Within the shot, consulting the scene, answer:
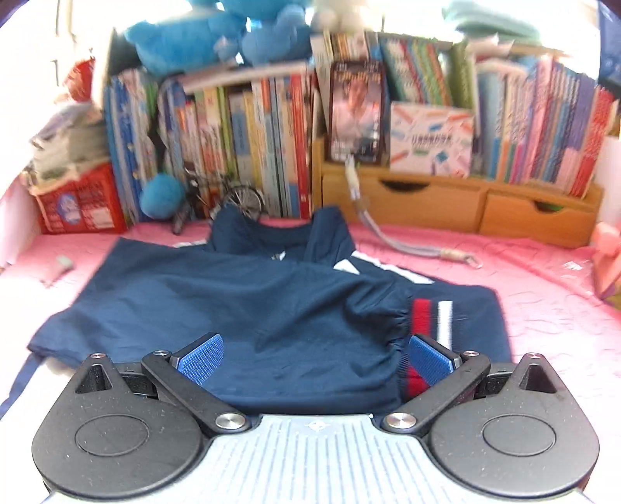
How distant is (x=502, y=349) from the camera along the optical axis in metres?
0.19

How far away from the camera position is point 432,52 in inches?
12.61

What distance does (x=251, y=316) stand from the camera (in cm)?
24.5

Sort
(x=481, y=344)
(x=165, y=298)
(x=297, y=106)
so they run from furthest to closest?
(x=297, y=106) → (x=165, y=298) → (x=481, y=344)

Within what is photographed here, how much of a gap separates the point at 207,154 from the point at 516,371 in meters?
0.48

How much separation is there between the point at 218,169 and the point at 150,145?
12.9 cm

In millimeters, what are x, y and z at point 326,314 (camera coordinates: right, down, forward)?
(8, 40, 246)

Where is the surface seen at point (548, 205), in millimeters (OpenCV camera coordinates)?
(351, -94, 338)

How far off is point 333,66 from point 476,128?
22.3 cm

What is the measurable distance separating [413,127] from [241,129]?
254 millimetres

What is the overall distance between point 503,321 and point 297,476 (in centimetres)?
24.7

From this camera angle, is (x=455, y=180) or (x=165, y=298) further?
(x=455, y=180)

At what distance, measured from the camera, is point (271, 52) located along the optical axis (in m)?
0.34

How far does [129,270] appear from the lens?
30.3cm

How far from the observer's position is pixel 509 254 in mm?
339

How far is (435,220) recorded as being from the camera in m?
0.39

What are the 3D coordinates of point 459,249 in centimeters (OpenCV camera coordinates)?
(18.7, -2.2, 35.8)

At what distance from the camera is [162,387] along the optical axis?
0.07 metres

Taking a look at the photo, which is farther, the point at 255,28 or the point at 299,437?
the point at 255,28

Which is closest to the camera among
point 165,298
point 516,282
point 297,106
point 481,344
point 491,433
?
point 491,433

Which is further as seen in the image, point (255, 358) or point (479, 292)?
point (479, 292)

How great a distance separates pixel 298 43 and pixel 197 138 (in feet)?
0.71

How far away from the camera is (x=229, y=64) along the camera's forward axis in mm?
344
